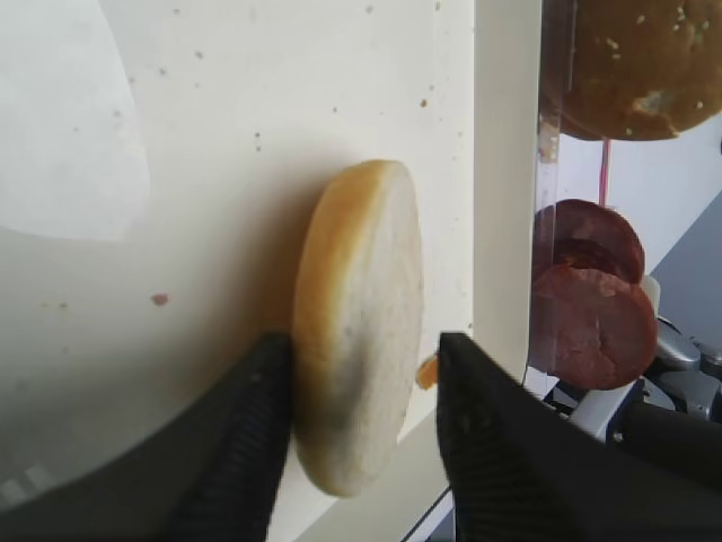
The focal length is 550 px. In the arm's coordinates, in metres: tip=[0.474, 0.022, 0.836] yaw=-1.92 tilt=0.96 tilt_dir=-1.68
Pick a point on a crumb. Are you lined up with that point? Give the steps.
Crumb: at (159, 299)
Where the gripper would land if lowered straight down: (229, 334)
Error right in the picture ~ -0.019 m
Error up in the picture ~ 0.014 m
Picture right, in the arm's axes = (cos(yaw), sin(yaw)) = (cos(-1.92), sin(-1.92)) = (-0.342, -0.940)
Picture up, in the arm's axes = (-sin(yaw), cos(yaw)) = (0.940, -0.342)
Move = error right * picture right + error up * picture up = -0.019 * (-0.342, -0.940) + 0.014 * (0.940, -0.342) = (0.020, 0.013) m
New position = tip + move = (0.474, 0.022) + (0.020, 0.013) = (0.494, 0.035) m
Distance to move = sqrt(0.020**2 + 0.013**2) = 0.024 m
Lined up (within 0.02 m)? 0.024 >= 0.02, so no
